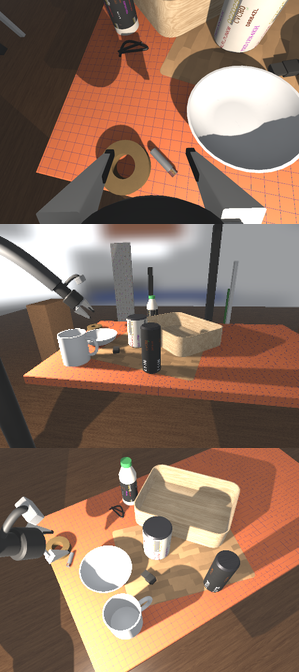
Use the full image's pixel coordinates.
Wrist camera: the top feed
From the wrist cam's point of view, where is the battery at (163, 162) relative to the gripper's aim, horizontally and vertically?
a. 1.9 centimetres to the right, 5.3 centimetres down
b. 1.9 centimetres to the right, 5.3 centimetres up
a
In the gripper frame, what's the up/down move from the current aim to the plug at (285, 68)?
a. 6.3 centimetres down
b. 6.3 centimetres up
b
How far does the hand need to go straight ahead to be even with the battery at (163, 162)?
a. 4.9 centimetres
b. 16.6 centimetres
c. 30.5 centimetres
d. 9.0 centimetres
a
